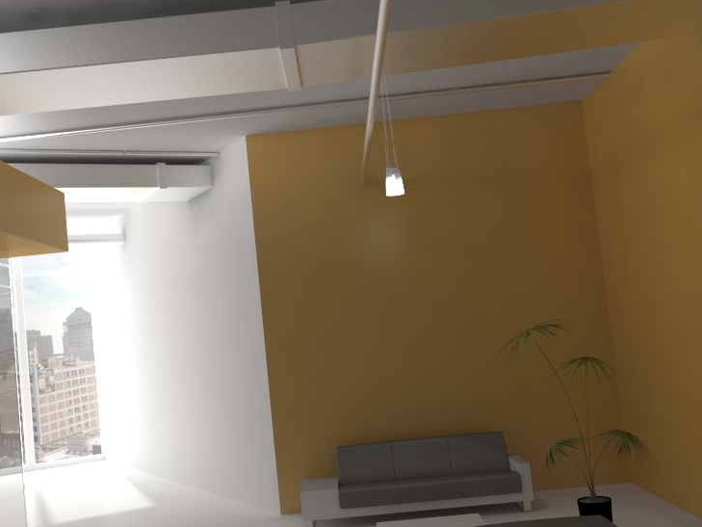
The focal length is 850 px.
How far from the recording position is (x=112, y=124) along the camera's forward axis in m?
9.13

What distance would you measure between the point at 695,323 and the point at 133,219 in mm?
9557

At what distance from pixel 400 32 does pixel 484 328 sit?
496 centimetres

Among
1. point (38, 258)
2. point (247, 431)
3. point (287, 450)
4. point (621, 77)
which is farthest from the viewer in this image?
point (38, 258)

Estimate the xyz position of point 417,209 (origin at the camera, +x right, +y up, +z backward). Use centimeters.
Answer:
(79, 64, -1020)

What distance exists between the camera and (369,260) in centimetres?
1015

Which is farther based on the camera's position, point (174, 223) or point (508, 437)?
point (174, 223)

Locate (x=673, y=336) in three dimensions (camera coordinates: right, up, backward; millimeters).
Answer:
(3047, -693, -8239)

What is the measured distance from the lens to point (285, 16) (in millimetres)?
5861

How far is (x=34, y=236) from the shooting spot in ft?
28.7

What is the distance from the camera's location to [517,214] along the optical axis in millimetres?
10203

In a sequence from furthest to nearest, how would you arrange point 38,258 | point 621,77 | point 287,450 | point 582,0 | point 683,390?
1. point 38,258
2. point 287,450
3. point 621,77
4. point 683,390
5. point 582,0

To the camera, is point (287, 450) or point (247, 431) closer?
point (287, 450)

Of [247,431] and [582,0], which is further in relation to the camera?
[247,431]

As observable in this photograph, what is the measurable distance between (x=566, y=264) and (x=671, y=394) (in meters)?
2.21

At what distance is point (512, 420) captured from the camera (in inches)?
394

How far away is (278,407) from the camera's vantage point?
9987 mm

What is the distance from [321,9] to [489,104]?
4.55 meters

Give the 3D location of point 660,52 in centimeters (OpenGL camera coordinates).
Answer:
(279, 191, -788)

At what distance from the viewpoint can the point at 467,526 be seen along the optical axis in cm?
789

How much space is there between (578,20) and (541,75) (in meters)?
2.94

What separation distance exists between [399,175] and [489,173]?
2491mm

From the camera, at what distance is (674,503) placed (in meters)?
8.64
